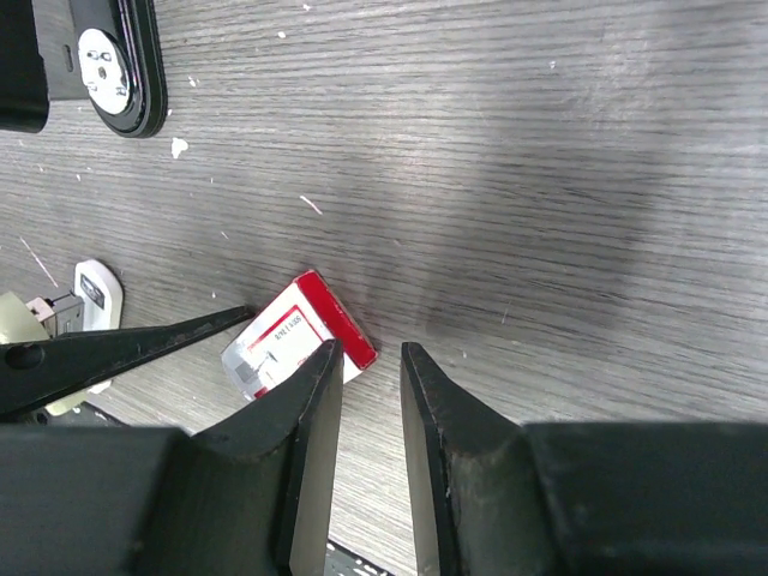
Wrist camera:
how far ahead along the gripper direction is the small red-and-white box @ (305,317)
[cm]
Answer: That'd be 1.7 centimetres.
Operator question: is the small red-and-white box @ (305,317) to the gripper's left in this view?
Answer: Yes.
